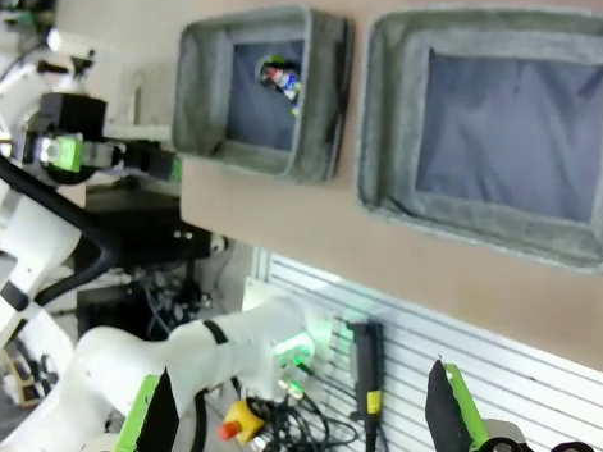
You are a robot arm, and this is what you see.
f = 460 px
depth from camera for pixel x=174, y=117 73.3 cm.
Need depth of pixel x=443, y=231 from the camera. 44.2 cm.
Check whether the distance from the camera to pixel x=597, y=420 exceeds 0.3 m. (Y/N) Y.
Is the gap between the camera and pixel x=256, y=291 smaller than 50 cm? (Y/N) N.
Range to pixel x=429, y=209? 52.3 cm.
